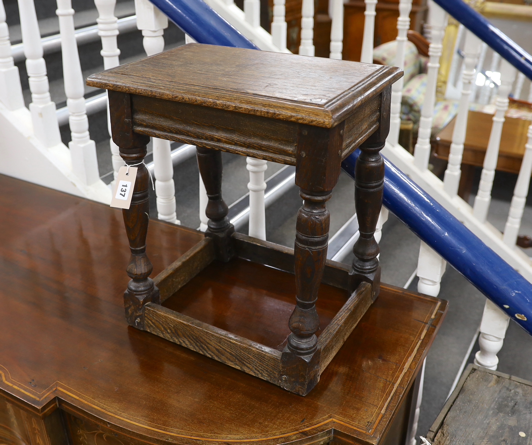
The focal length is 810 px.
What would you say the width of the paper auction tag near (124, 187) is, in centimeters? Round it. I'd estimate 3 centimeters.
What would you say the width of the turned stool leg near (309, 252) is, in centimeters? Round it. I'd estimate 5 centimeters.
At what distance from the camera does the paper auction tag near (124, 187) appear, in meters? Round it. Somewhere near 1.27 meters.
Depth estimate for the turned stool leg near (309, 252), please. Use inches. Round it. Roughly 45 inches.
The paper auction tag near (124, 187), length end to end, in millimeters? Approximately 67 millimeters.
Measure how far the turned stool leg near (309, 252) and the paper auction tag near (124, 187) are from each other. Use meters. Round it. roughly 0.33 meters
